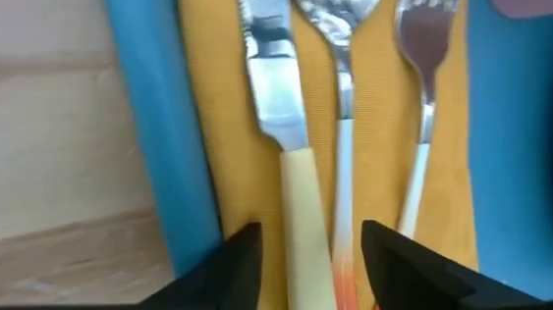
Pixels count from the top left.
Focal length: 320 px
### Which is closer, the fork @ (422, 64) or the knife @ (287, 143), to the gripper fingertips?
the knife

### What is the two-direction offset between the gripper axis and the spoon @ (336, 55) in cm?
0.8 centimetres right; 5.7 centimetres up

### From the fingertips, how far forward (along the gripper axis) is the spoon @ (336, 55) in cm?
roughly 1.1 centimetres

